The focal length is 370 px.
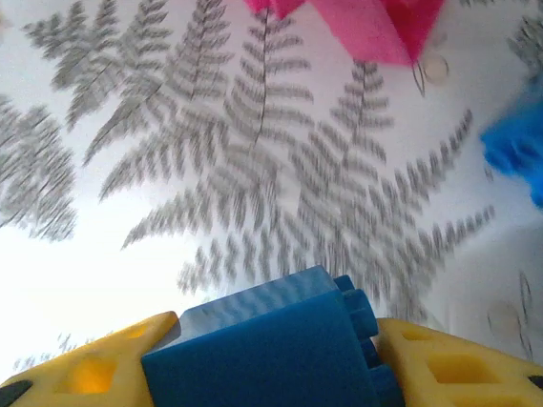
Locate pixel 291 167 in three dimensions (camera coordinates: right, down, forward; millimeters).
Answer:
(6, -11, 111)

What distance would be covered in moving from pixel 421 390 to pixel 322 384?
17mm

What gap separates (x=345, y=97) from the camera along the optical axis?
11.0 cm

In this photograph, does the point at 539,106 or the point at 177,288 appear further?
the point at 177,288

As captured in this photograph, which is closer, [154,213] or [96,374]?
[96,374]

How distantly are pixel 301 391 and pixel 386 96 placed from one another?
0.268 feet

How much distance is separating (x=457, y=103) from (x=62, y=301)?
5.36 inches

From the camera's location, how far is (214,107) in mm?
115

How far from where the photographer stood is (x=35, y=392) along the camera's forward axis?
6.1cm

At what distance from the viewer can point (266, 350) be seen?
68 mm

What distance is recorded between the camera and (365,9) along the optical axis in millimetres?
80

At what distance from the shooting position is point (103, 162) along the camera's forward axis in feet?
0.394

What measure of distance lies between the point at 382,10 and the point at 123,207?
9.2 centimetres

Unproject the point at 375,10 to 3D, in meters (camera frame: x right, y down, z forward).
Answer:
(0.023, -0.042, 0.080)

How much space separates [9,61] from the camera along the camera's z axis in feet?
0.414

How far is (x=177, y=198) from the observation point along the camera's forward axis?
116 mm

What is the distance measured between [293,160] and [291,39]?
37mm

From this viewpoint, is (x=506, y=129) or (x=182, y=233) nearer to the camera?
(x=506, y=129)

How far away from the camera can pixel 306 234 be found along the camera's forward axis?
11.0cm

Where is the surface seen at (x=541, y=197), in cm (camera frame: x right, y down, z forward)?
(6.9, -0.1, 9.3)

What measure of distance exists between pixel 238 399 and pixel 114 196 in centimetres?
7.8
